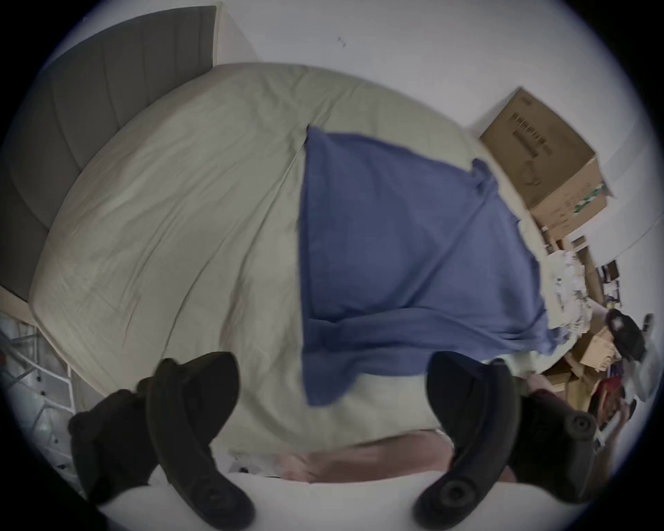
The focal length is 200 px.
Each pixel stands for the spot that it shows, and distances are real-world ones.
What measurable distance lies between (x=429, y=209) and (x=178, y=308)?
36.5 cm

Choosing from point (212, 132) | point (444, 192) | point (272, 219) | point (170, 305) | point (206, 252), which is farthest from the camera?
point (444, 192)

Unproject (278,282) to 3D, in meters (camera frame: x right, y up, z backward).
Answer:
(-0.053, -0.016, -0.187)

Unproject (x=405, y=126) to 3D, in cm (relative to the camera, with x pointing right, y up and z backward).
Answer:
(20.1, 38.7, -43.1)

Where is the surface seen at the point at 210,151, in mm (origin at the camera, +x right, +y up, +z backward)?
(-188, 177, -231)

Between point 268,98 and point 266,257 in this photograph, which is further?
point 268,98

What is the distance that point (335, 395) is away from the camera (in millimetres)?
160

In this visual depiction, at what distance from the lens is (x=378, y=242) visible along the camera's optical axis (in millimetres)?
234

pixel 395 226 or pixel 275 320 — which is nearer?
pixel 275 320

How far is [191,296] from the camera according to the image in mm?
158

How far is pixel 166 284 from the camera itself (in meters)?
0.154

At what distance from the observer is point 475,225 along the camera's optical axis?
0.319 meters

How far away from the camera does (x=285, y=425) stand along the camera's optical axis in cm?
13.7

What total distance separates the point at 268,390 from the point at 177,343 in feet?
0.318

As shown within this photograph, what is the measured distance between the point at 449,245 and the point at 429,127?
1.715 feet

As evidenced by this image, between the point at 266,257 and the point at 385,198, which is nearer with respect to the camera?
the point at 266,257

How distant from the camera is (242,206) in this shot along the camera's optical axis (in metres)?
0.208

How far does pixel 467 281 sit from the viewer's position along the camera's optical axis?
25.2 centimetres

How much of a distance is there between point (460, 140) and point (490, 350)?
776 millimetres

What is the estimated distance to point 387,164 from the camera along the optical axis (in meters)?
0.312

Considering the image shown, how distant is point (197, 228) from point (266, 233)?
83 millimetres

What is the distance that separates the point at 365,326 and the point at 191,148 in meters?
0.367

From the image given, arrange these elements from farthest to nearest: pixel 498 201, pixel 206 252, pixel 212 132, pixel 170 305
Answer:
1. pixel 498 201
2. pixel 212 132
3. pixel 206 252
4. pixel 170 305
